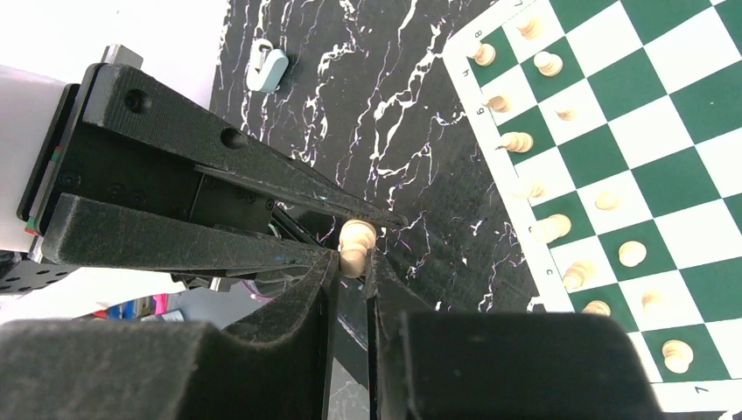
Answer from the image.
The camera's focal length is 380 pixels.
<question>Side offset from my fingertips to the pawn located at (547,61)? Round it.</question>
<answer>right: 14 cm</answer>
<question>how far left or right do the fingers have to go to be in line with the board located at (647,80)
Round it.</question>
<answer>right: 20 cm</answer>
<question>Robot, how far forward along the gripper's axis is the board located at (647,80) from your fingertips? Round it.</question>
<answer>about 15 cm</answer>
